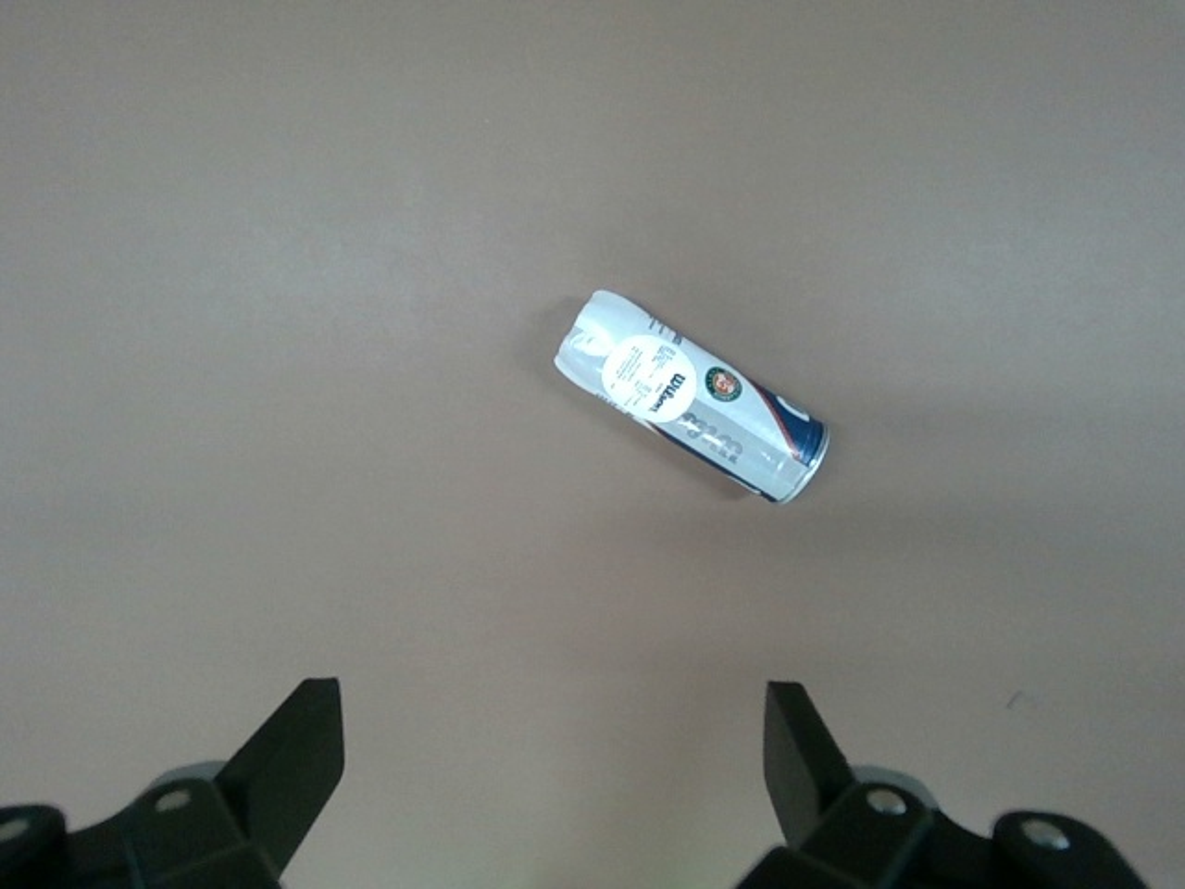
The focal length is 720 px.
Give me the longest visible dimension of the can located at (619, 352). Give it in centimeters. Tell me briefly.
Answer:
The longest visible dimension of the can located at (619, 352) is 21.4 cm.
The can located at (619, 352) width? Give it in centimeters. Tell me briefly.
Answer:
The real-world width of the can located at (619, 352) is close to 7.1 cm.
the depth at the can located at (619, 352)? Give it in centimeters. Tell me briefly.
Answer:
The can located at (619, 352) appears at a camera distance of 52.9 cm.
